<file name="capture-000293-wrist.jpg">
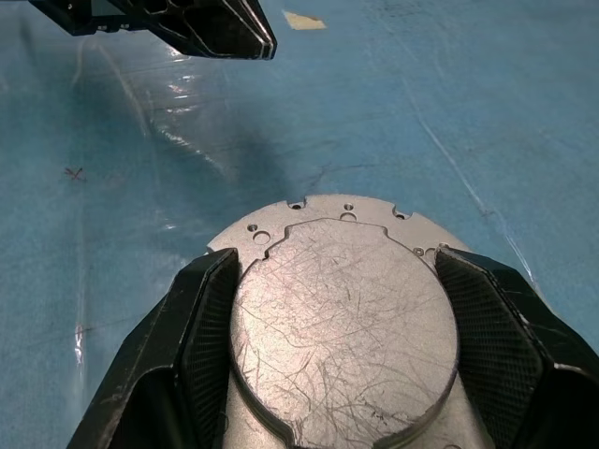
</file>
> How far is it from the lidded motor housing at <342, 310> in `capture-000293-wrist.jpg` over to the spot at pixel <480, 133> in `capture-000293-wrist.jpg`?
about 17.6cm
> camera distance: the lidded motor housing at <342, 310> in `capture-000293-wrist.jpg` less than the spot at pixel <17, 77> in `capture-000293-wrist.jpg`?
yes
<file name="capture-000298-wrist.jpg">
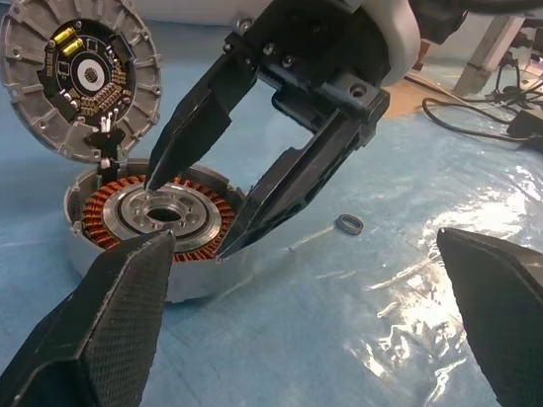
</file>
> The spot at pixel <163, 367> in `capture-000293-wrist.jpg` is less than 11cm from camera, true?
yes
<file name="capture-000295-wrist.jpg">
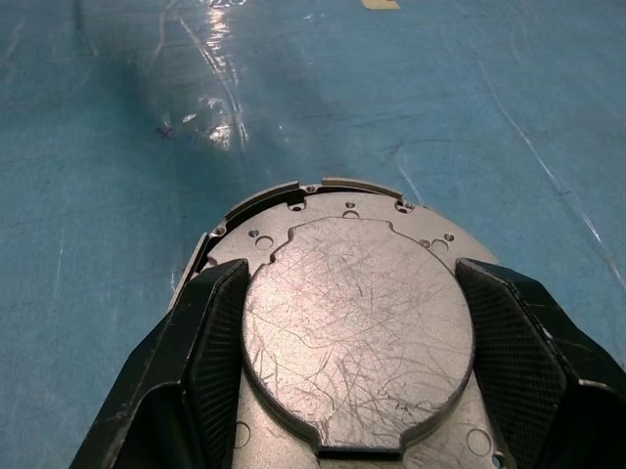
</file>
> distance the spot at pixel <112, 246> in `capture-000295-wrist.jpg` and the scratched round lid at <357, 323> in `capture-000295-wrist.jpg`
about 11.3cm
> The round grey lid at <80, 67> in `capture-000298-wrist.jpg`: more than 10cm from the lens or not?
yes
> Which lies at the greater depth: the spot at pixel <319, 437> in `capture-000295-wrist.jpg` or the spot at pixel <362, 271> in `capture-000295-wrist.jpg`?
the spot at pixel <362, 271> in `capture-000295-wrist.jpg`
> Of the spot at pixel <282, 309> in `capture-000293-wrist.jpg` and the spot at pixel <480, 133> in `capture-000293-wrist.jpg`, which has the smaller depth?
the spot at pixel <282, 309> in `capture-000293-wrist.jpg`
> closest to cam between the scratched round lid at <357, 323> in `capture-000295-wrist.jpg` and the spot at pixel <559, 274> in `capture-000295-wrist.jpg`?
the scratched round lid at <357, 323> in `capture-000295-wrist.jpg`
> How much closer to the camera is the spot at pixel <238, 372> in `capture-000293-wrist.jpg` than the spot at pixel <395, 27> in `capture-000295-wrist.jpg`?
17.9cm
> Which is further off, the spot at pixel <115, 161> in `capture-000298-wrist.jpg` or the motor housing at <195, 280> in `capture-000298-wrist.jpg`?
the spot at pixel <115, 161> in `capture-000298-wrist.jpg`
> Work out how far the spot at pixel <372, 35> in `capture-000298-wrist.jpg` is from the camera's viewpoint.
about 14.7cm
